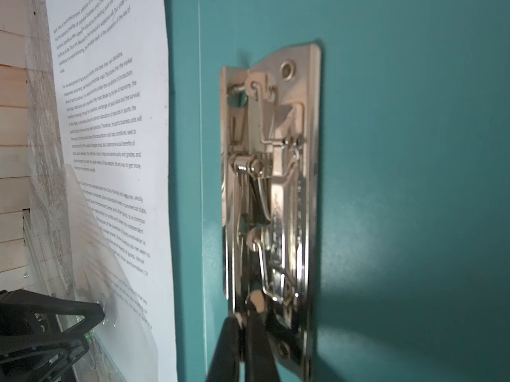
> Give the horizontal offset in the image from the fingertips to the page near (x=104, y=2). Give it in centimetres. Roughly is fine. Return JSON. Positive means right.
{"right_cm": -8}
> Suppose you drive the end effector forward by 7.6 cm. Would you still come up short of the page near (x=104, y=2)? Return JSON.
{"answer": true}
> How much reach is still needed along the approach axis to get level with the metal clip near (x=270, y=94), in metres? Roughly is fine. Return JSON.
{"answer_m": 0.02}
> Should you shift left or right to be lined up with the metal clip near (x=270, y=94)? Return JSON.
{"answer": "right"}
